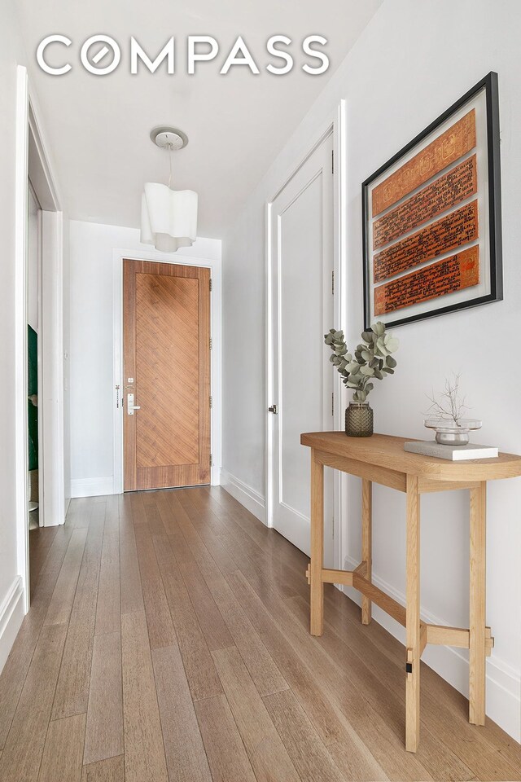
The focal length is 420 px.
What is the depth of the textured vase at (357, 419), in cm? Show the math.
Endpoints: (359, 402), (359, 437)
Actual span ≈ 13.8 cm
Apparent span = 437 − 402 = 35 px
Distance from the camera = focal length × actual span ÷ apparent span = 420 × 13.8 ÷ 35 = 165.6 cm
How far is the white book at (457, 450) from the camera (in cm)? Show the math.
Endpoints: (403, 448), (498, 454)
Actual span ≈ 25.6 cm
Apparent span = √((498 − 403)² + (454 − 448)²) = 95 px
Distance from the camera = focal length × actual span ÷ apparent span = 420 × 25.6 ÷ 95 = 113.2 cm
